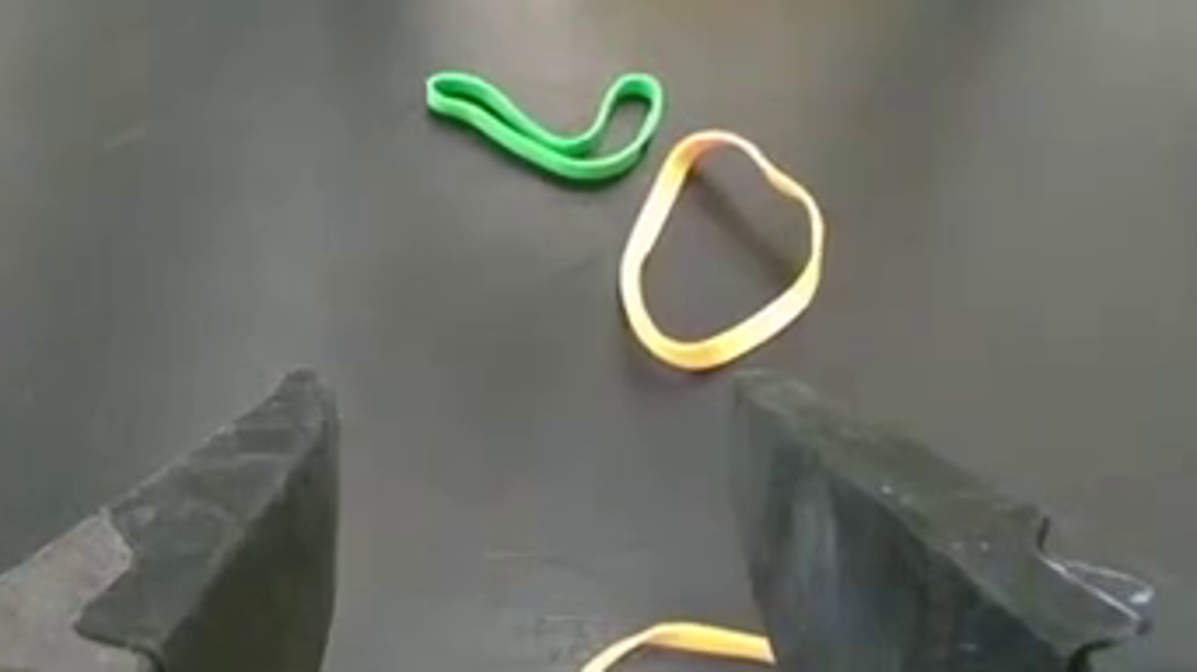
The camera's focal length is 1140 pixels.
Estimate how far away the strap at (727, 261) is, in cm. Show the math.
Real size ~ 4.7 cm
Endpoints: (639, 217), (811, 303)
Size in the image = sqrt((811 - 639)**2 + (303 - 217)**2) = 192 px
Distance from the camera = focal length * real size / size in the image = 1140 * 4.7 / 192 = 27.9 cm
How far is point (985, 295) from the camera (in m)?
0.285
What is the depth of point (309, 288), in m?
0.276
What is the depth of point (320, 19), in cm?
32.7
